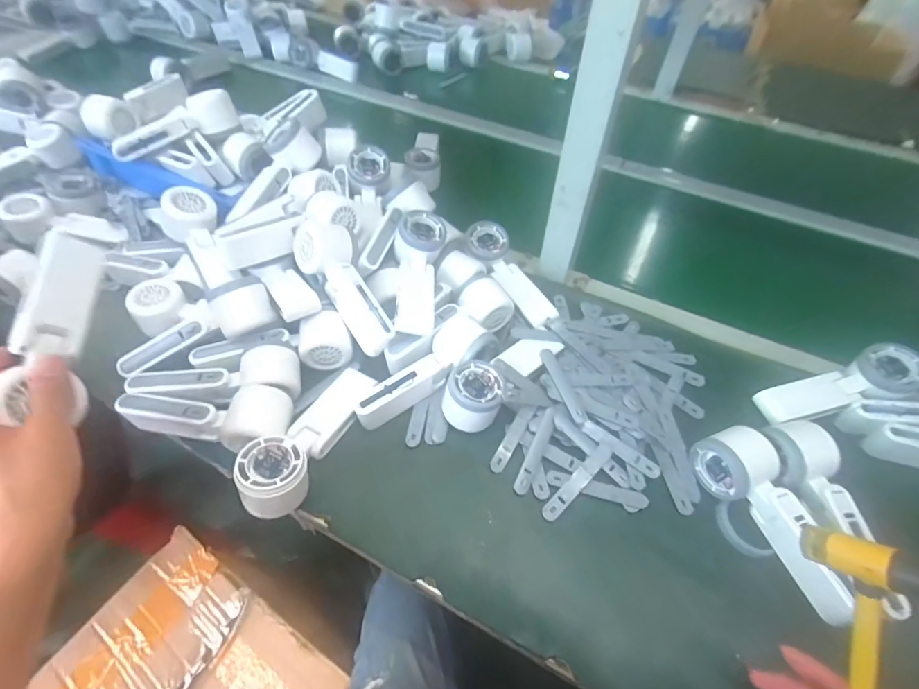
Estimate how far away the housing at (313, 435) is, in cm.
43.1
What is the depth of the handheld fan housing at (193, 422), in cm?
44.3
